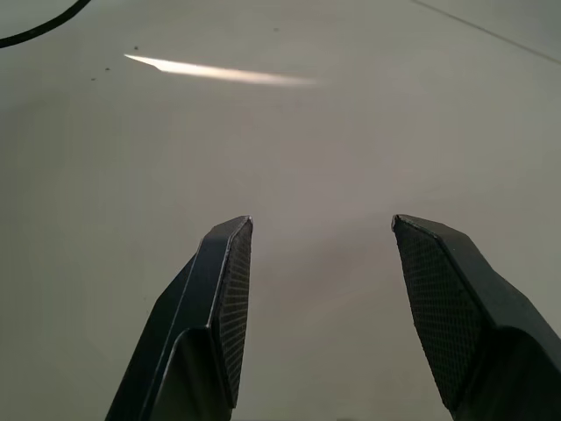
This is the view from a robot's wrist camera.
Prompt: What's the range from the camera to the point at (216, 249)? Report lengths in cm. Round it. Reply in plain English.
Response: The point at (216, 249) lies at roughly 7 cm from the camera.

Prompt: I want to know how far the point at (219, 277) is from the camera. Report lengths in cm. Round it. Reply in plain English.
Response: Seen from the camera, the point at (219, 277) lies at a depth of 7 cm.

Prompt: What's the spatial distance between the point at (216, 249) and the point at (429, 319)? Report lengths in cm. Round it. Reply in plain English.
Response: Straight-line distance, the point at (216, 249) to the point at (429, 319): 5 cm.

